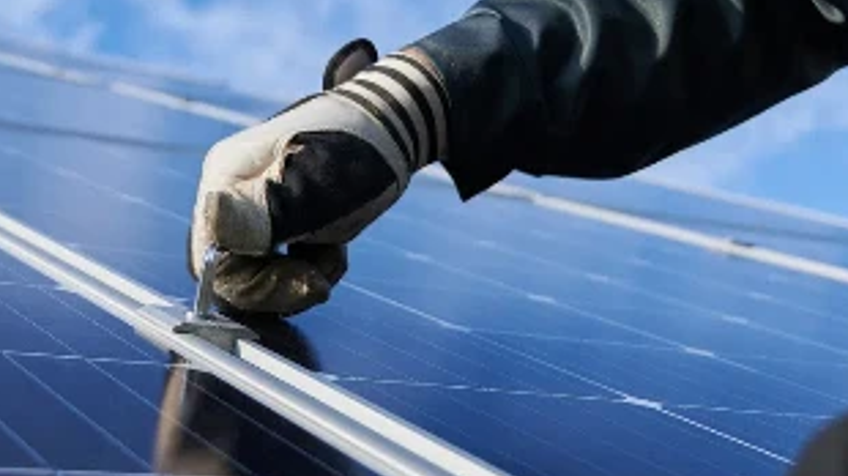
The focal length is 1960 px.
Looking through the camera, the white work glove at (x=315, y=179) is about 104.4 centimeters away.
